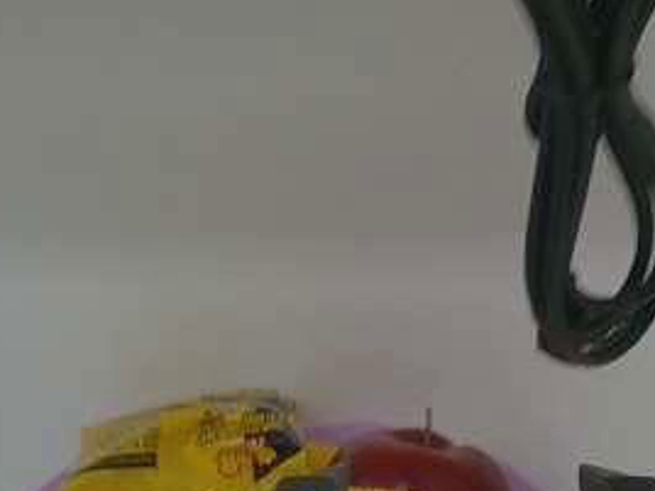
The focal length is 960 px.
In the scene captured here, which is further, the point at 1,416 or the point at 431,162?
the point at 1,416

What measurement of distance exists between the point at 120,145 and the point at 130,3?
0.06 meters

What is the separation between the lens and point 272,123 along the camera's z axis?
1.444 feet

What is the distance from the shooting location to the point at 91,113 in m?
0.44

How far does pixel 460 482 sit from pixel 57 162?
0.23m

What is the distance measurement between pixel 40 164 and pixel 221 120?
0.09 meters

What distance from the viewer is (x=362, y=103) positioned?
43.5cm

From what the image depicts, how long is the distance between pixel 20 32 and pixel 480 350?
25.5 centimetres

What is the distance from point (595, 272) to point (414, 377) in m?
0.10

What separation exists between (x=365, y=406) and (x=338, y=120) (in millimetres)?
143

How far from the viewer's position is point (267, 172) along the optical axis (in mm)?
447

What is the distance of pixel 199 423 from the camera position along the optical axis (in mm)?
403

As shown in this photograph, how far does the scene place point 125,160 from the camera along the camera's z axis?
44.9 cm

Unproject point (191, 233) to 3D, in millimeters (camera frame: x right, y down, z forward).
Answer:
(-63, -5, 458)

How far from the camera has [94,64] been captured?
17.21 inches

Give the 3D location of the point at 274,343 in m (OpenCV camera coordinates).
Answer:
(-0.025, 0.048, 0.472)

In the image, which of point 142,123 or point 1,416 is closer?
point 142,123

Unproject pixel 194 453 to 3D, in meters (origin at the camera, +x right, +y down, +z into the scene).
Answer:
(-0.053, 0.083, 0.387)

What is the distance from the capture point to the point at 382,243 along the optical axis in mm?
455

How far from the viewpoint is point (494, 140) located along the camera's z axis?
0.44m
